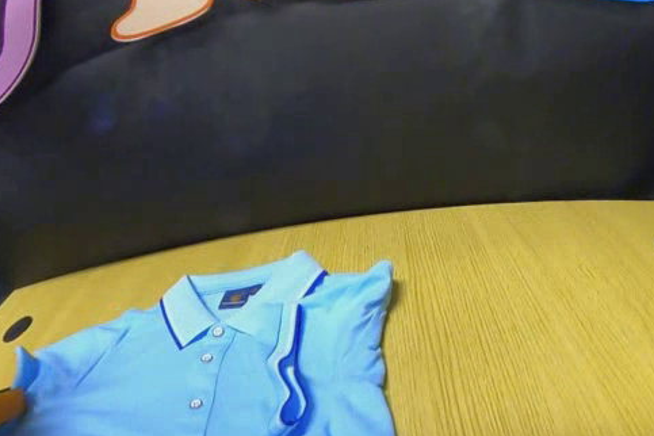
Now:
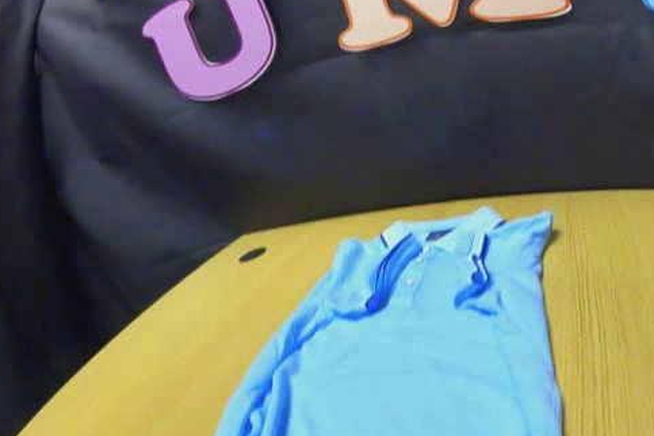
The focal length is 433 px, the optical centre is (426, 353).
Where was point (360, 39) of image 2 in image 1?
[139, 25]
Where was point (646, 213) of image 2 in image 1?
[511, 245]
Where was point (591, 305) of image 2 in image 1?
[469, 434]
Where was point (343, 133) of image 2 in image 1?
[113, 151]
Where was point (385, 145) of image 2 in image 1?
[164, 164]
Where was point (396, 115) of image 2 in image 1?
[178, 122]
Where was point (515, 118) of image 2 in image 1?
[336, 118]
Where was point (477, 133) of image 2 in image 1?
[283, 140]
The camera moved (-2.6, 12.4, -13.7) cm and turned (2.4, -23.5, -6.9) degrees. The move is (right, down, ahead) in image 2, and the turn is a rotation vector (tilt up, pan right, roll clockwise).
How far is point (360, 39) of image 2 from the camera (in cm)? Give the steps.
Same point in image 1: (139, 25)
Lens distortion: too large to triangulate
Estimated depth ≈ 49.3 cm
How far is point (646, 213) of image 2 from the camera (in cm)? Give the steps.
Same point in image 1: (511, 245)
Lens distortion: too large to triangulate
Estimated depth ≈ 50.2 cm
